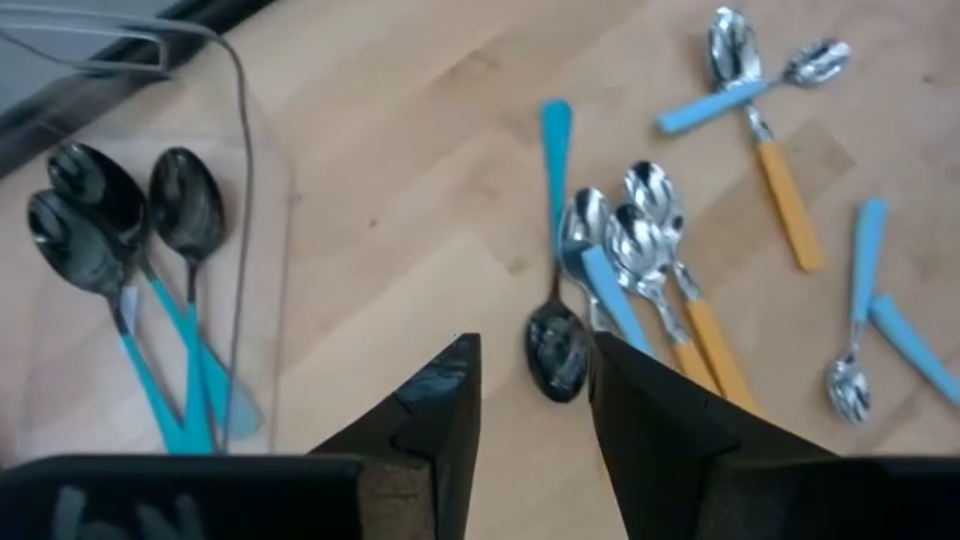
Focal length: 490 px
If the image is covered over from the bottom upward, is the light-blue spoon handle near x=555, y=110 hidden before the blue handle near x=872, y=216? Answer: no
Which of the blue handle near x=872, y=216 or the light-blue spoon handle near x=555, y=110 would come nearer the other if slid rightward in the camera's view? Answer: the light-blue spoon handle
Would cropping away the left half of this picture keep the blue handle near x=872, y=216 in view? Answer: yes
